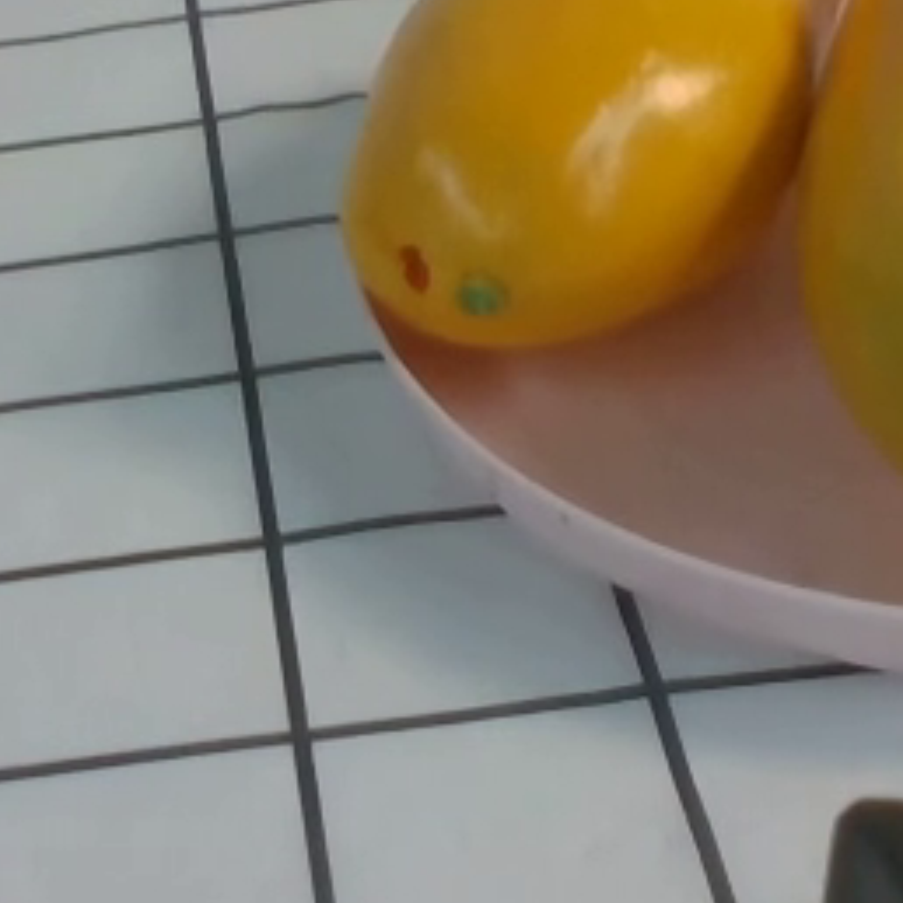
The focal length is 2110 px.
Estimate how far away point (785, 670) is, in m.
0.286
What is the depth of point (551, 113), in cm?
29.8
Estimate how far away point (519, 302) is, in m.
0.303
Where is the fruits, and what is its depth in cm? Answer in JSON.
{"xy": [607, 82], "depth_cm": 29.9}
